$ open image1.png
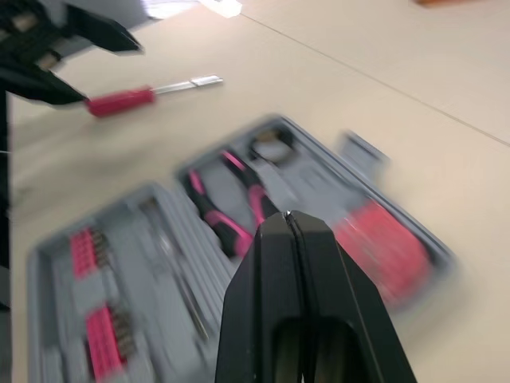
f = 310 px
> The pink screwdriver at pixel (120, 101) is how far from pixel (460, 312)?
Close to 16.2 inches.
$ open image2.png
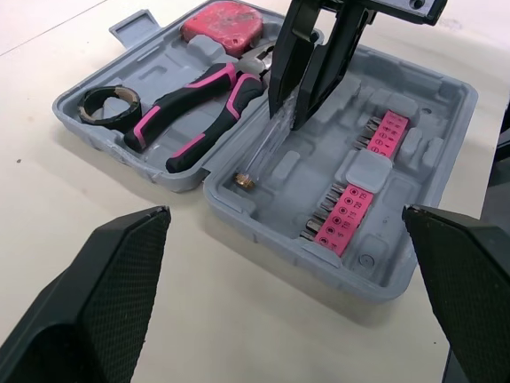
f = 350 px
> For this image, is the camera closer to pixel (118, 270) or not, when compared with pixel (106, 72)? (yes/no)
yes
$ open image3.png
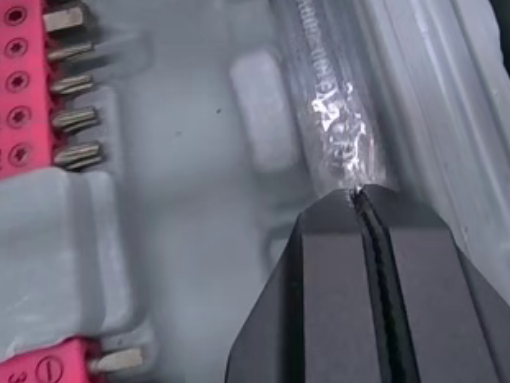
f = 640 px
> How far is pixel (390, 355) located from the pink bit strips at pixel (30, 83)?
The distance is about 3.6 inches.
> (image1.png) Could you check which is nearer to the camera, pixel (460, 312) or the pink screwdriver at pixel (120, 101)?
Pixel (460, 312), by the look of it.
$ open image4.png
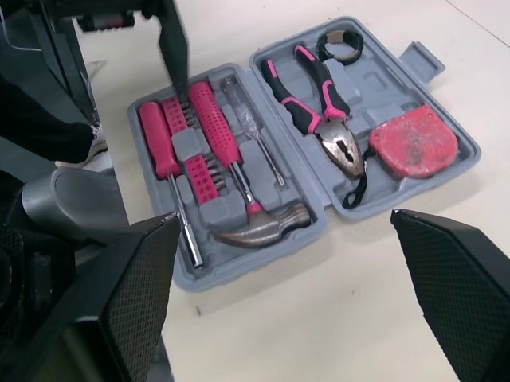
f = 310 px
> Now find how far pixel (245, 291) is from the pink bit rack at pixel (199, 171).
It comes to 4.1 inches.
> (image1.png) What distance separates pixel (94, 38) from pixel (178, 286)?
About 9.4 inches, straight-line.
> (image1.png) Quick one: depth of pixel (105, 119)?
Depth: 16.0 inches.
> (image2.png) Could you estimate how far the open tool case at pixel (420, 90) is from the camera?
The open tool case at pixel (420, 90) sits about 10.8 inches away.
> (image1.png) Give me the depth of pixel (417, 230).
Depth: 7.6 inches.
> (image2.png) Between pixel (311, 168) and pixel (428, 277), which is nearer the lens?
Pretty sure it's pixel (428, 277).
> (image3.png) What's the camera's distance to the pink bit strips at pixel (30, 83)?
Estimated at 5.0 inches.
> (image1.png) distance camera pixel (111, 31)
Looks like 10.9 inches.
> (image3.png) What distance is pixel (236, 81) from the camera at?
Looks like 4.9 inches.
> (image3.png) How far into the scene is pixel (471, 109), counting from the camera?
It's roughly 4.2 inches from the lens.
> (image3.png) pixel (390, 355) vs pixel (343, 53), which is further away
My answer is pixel (343, 53).
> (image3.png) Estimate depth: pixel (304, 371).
Close to 2.4 inches.
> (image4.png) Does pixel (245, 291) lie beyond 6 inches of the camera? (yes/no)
yes
